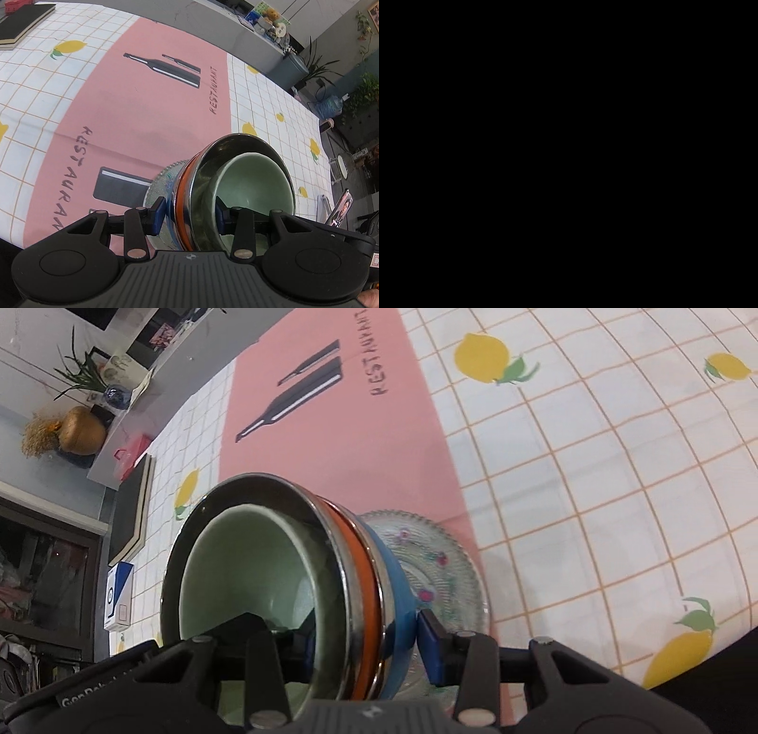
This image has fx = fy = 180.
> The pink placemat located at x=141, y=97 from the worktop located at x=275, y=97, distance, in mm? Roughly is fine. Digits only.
453
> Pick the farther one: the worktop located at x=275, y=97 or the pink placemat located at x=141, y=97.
worktop
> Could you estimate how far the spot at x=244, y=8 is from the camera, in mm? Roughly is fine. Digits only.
1396
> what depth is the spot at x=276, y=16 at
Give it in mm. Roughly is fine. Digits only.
1152
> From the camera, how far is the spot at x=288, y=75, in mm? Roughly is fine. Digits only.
1323
